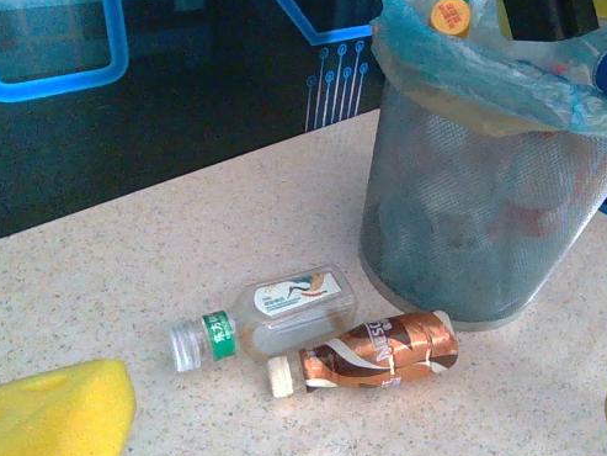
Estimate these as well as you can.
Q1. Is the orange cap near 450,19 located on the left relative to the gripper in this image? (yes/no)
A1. no

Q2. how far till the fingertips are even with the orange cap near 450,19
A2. Close to 0.292 meters.

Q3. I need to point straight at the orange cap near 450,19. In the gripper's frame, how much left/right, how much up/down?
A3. Move the gripper 0.056 meters right and 0.042 meters up.

